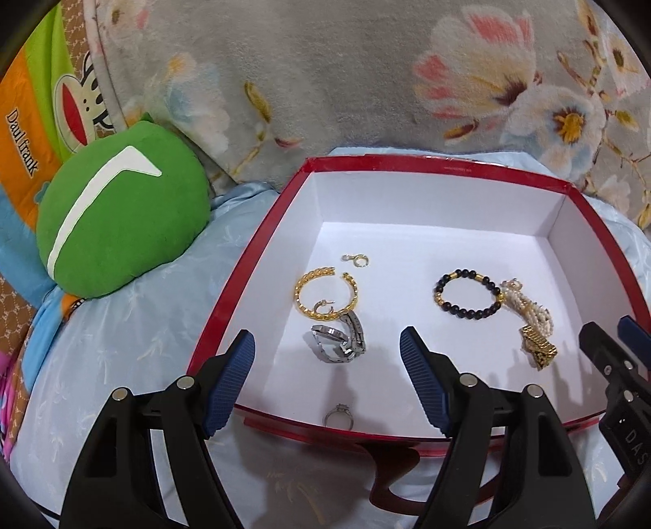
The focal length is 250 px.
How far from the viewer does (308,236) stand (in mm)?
265

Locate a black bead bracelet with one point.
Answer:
(467, 294)

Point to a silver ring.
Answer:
[337, 414]

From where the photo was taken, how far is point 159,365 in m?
0.198

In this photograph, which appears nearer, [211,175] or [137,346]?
[137,346]

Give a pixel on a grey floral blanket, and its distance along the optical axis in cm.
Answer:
(325, 81), 26.6 cm

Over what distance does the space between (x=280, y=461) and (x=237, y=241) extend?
255 mm

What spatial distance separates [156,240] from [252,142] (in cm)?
21.2

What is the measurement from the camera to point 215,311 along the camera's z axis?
5.03 inches

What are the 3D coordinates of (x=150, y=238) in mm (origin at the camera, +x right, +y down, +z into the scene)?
(-257, -37, 301)

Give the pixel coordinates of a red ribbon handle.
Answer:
(390, 479)

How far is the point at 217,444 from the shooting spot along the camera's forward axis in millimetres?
143

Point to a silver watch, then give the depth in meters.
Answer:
[339, 342], 0.194 meters

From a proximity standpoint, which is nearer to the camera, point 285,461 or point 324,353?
point 285,461

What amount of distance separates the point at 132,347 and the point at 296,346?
200mm

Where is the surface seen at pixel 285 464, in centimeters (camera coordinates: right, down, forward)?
(-2.8, 14.1, 13.3)

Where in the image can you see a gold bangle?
(325, 294)

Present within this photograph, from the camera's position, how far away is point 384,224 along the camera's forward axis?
11.46 inches

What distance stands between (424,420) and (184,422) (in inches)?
6.34

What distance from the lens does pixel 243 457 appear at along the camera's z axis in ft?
0.448

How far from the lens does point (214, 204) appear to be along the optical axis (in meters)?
0.423

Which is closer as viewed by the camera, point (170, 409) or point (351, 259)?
point (170, 409)

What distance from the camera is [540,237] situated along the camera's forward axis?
237 millimetres
